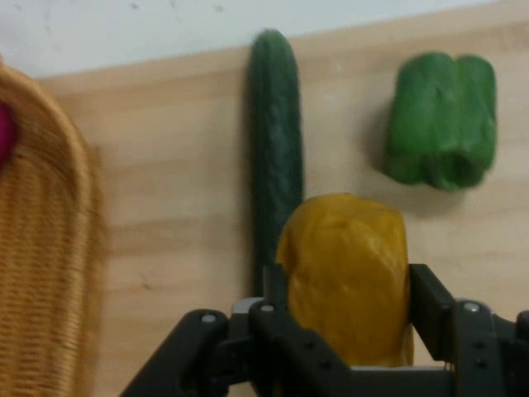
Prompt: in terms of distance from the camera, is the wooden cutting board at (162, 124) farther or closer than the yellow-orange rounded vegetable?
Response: farther

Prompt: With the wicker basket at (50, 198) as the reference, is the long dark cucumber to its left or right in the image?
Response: right

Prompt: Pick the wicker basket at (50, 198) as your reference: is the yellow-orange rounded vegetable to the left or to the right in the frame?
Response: right

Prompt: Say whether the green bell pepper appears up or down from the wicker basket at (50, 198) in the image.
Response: up

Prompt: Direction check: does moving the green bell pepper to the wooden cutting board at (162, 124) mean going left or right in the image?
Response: left

